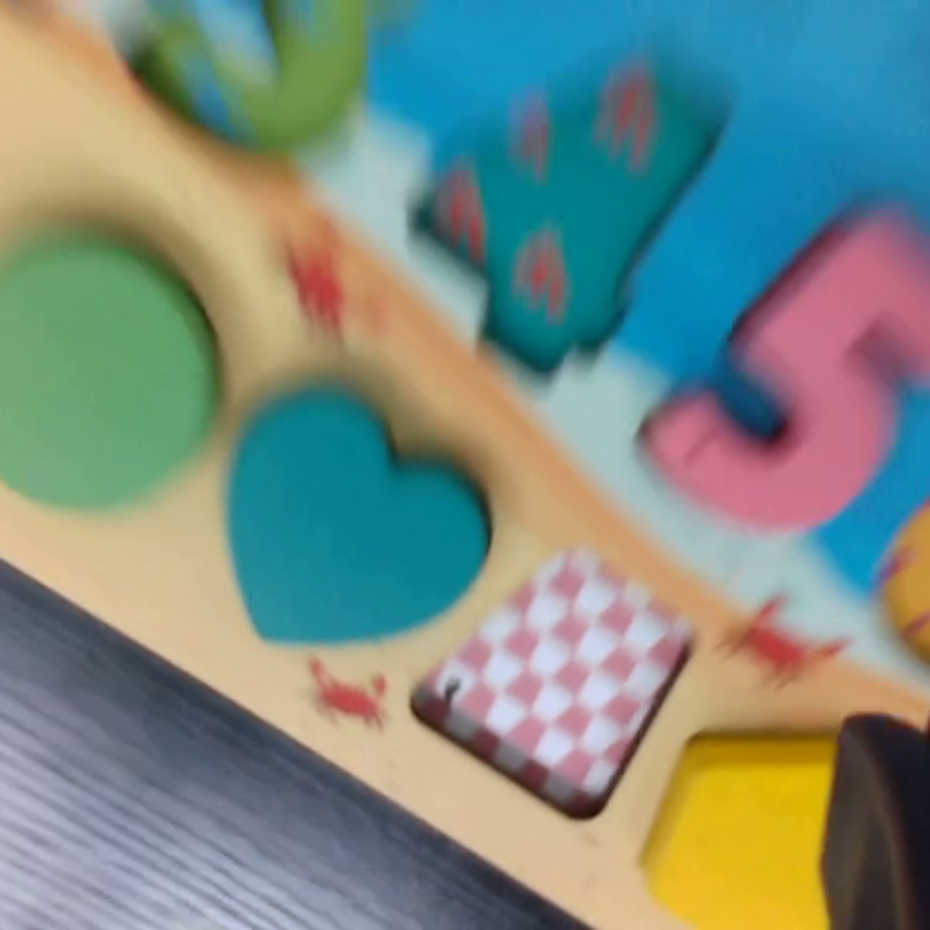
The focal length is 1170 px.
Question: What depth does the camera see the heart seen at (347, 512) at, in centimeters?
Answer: 16.4

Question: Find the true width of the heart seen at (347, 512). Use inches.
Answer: 1.4

